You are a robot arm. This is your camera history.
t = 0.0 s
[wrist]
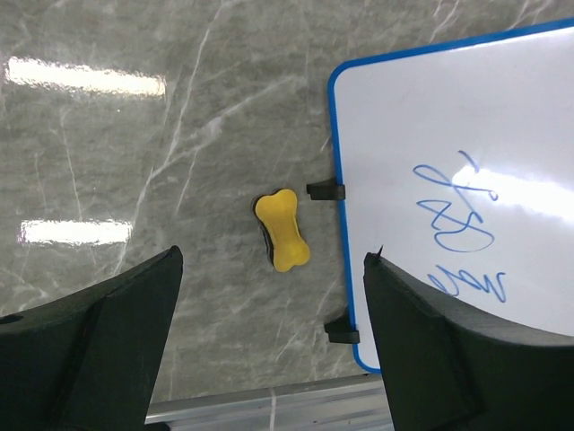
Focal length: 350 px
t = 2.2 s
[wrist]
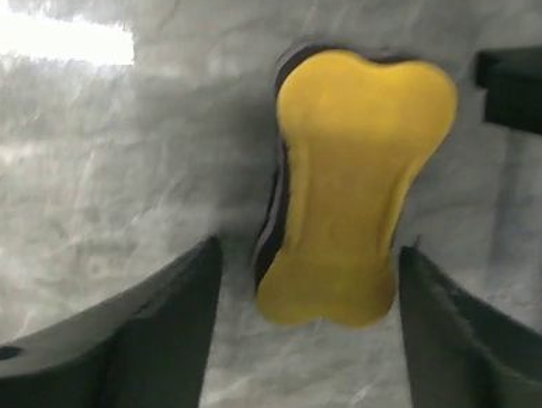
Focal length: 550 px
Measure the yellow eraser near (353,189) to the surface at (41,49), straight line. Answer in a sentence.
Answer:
As the crow flies, the yellow eraser near (353,189) to the surface at (41,49) is 7.6 cm.
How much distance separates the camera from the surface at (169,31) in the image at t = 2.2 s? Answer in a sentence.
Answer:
From where the picture was taken, the surface at (169,31) in the image at t = 2.2 s is about 12.4 cm away.
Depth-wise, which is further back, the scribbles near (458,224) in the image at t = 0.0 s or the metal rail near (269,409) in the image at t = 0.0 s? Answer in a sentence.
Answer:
Between the metal rail near (269,409) in the image at t = 0.0 s and the scribbles near (458,224) in the image at t = 0.0 s, the one that lies farther from the camera is the metal rail.
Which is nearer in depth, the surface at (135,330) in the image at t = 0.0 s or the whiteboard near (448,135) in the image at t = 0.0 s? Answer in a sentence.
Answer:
Of the whiteboard near (448,135) in the image at t = 0.0 s and the surface at (135,330) in the image at t = 0.0 s, the one nearer the lens is the surface at (135,330) in the image at t = 0.0 s.
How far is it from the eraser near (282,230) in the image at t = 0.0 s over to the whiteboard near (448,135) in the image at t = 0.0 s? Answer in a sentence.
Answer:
A straight line from the eraser near (282,230) in the image at t = 0.0 s to the whiteboard near (448,135) in the image at t = 0.0 s would be 15.7 cm long.
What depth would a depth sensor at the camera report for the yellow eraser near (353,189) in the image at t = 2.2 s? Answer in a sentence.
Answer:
Measured from the camera, the yellow eraser near (353,189) in the image at t = 2.2 s is 12.6 cm away.
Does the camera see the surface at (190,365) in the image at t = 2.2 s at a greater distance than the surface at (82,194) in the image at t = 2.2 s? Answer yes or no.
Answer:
no
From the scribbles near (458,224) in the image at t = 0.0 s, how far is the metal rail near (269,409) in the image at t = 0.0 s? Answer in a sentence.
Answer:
The scribbles near (458,224) in the image at t = 0.0 s and the metal rail near (269,409) in the image at t = 0.0 s sit about 27.0 cm from each other.
